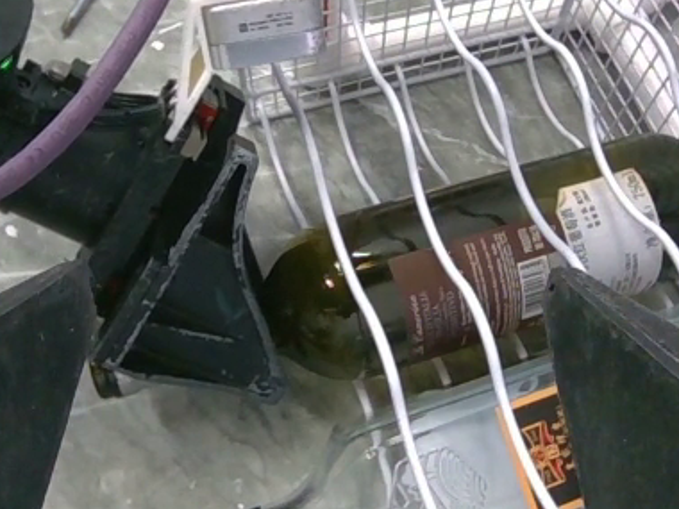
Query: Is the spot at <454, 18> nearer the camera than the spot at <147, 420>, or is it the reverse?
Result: The spot at <147, 420>
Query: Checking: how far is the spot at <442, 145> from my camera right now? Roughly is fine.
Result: 18 inches
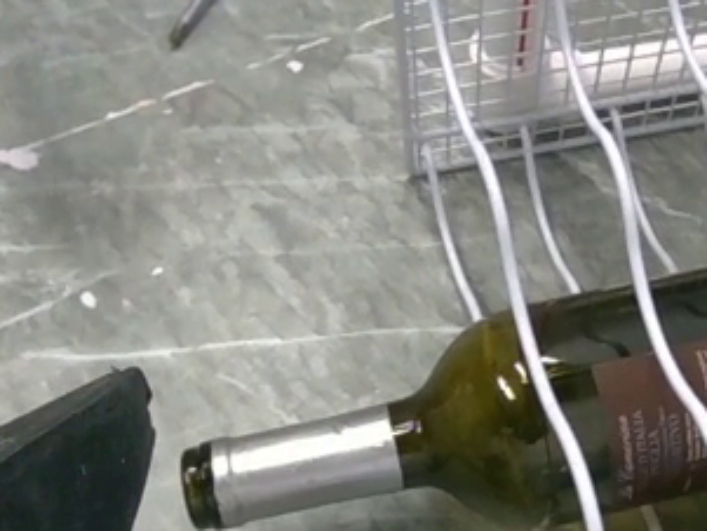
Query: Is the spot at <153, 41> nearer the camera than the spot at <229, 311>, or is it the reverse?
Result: The spot at <229, 311>
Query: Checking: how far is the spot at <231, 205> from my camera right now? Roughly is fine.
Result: 17 inches
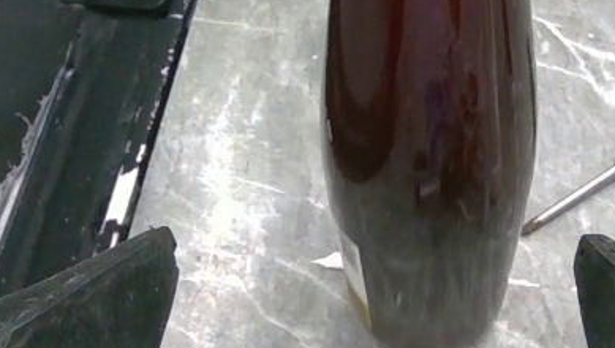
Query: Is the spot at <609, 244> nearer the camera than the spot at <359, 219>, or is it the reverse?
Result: The spot at <609, 244>
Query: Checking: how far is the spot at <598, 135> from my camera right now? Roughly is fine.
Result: 14 inches
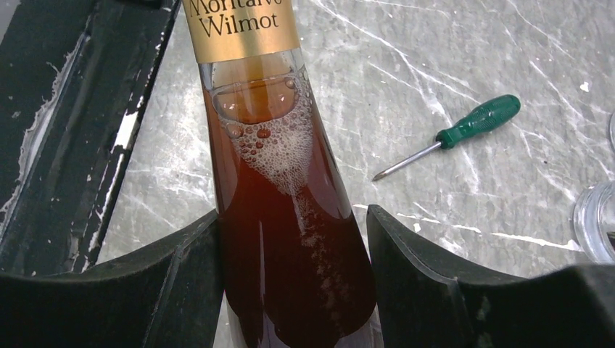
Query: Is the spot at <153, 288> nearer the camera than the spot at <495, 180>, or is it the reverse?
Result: The spot at <153, 288>
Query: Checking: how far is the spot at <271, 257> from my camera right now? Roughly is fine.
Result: 4 inches
